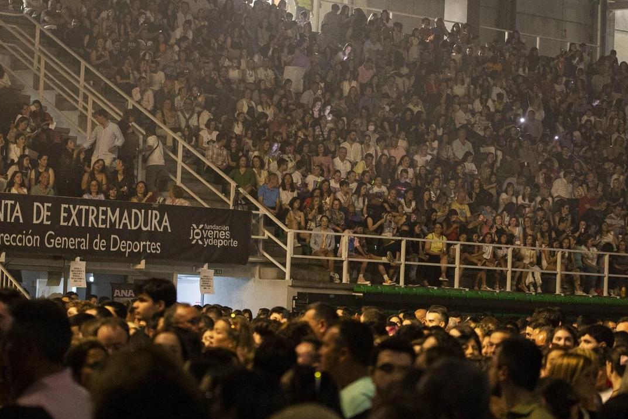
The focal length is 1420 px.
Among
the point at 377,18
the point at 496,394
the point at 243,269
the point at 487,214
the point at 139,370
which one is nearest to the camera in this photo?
the point at 139,370

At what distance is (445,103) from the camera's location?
29.5 metres

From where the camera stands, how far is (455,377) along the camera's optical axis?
171 inches

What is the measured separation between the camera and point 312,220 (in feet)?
77.5

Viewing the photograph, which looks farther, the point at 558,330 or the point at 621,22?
the point at 621,22

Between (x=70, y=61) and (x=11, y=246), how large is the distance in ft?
23.9

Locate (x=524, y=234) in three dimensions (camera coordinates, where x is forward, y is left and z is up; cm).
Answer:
(2637, -392, -46)

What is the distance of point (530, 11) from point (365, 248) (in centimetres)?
1969

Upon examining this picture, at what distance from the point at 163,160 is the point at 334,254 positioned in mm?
3233

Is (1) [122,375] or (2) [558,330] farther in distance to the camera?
(2) [558,330]

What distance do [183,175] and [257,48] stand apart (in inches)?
204

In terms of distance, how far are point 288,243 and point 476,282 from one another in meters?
3.85

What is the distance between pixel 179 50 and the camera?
26429mm

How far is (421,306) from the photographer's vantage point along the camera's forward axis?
22271 millimetres

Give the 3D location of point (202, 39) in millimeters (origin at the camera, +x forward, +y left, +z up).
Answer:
(27216, 2134, 3259)

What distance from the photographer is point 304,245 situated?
75.3ft

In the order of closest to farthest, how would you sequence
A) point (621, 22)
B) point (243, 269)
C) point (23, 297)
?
1. point (23, 297)
2. point (243, 269)
3. point (621, 22)

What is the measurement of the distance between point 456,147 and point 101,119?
8.72m

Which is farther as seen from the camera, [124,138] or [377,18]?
[377,18]

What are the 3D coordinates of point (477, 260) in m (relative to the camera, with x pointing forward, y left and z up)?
(24.46, -2.82, -0.88)

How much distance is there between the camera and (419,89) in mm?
29982

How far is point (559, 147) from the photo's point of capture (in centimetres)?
3031

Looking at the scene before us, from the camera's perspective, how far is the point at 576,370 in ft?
23.3
